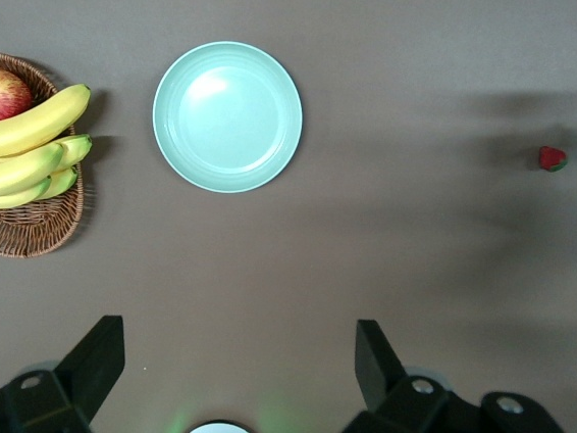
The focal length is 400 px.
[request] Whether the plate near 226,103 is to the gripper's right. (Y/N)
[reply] N
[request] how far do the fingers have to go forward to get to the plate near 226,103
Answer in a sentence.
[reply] Moving straight along its axis, the tool tip reaches the level of the plate near 226,103 after 39 cm.
